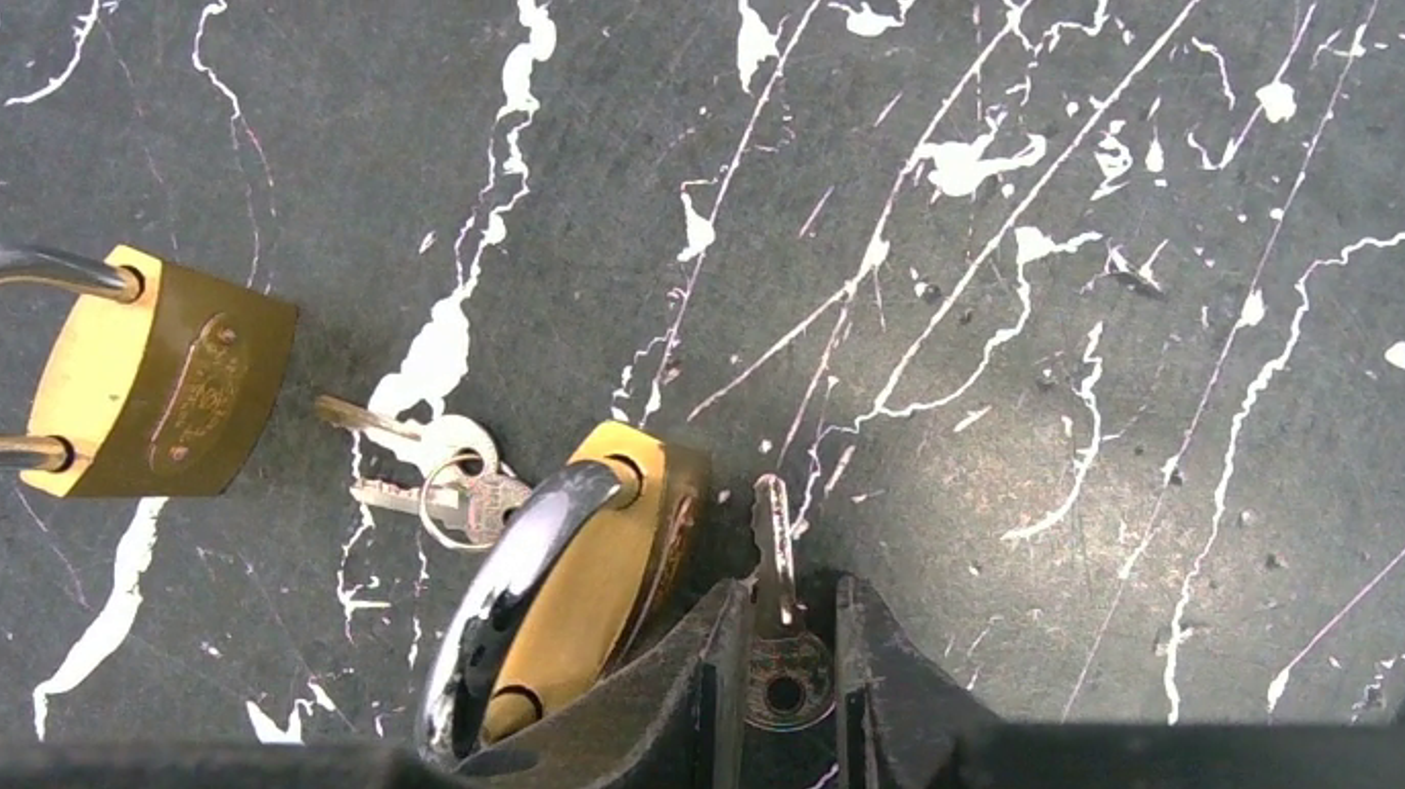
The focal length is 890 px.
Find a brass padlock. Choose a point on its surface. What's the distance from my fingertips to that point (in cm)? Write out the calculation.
Where the fingertips would meet: pixel (789, 600), depth ≈ 14.9 cm
Brass padlock: pixel (162, 375), depth ≈ 12.8 cm
Forward = object depth − fingertip depth = 12.8 − 14.9 = -2.1 cm
Right of the fingertips ≈ -9.0 cm
Down from the fingertips ≈ -3.5 cm
Distance = √(forward² + right² + down²) = √((-2.1)² + (-9.0)² + (-3.5)²) = 9.9 cm
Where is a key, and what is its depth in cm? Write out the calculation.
Pixel: (788, 695)
Edges: (791, 512), (791, 730)
Span in pixels = 730 − 512 = 218 px
True span ≈ 3.8 cm
Distance from the camera = focal length × true span / span in pixels = 890 × 3.8 / 218 = 15.5 cm
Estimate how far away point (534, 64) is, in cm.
15.3
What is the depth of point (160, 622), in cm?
15.5
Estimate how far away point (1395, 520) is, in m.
0.15
